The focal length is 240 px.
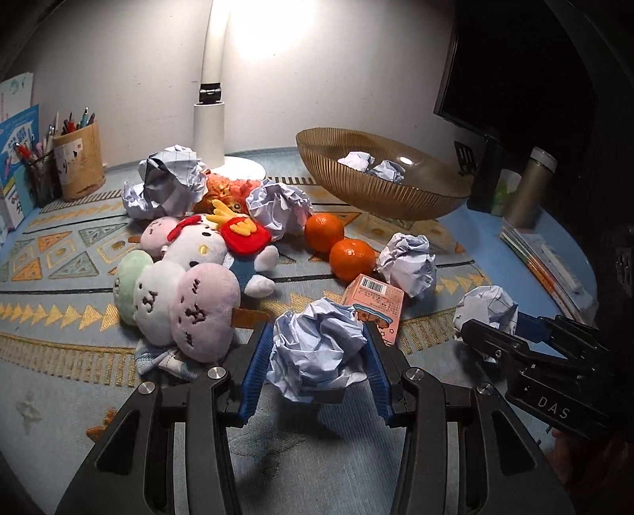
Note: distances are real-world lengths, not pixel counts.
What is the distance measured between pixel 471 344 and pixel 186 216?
0.269m

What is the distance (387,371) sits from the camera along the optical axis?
7.8 centimetres

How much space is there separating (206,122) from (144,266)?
0.244 meters

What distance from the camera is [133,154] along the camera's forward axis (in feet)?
1.061

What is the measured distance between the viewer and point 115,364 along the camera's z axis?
11.7 cm

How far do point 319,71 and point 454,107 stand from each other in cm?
23.8

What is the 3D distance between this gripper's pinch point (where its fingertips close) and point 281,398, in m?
0.051

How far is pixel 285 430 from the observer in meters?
0.116

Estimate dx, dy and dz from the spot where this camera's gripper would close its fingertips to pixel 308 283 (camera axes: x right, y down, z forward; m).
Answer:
(-0.005, -0.018, 0.077)

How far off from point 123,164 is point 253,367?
1.557ft

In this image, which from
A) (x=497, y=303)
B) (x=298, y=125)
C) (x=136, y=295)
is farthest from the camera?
(x=298, y=125)

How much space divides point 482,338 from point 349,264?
12.0 cm

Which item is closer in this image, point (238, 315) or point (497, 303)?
point (238, 315)

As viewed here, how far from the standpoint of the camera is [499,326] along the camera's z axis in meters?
0.141

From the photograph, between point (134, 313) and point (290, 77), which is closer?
point (134, 313)

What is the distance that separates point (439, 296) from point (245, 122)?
1.289ft

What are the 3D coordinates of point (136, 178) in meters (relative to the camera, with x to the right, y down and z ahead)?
(-0.303, -0.146, 0.315)

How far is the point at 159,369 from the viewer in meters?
0.126

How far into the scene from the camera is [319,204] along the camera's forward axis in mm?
313

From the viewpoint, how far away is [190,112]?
1.032 feet

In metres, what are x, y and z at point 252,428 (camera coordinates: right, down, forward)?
(-0.035, 0.094, 0.114)

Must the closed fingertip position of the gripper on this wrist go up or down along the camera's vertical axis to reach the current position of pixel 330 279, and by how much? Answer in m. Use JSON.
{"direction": "up", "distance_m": 0.021}

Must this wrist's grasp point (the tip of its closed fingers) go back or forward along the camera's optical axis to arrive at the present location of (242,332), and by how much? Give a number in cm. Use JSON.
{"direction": "forward", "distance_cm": 3.0}

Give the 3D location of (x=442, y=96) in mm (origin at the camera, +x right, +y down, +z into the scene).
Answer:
(211, -276, 289)

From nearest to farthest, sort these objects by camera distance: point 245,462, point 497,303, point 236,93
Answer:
point 245,462 → point 497,303 → point 236,93

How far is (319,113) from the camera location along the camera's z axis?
1.234 feet

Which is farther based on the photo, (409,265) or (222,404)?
(409,265)
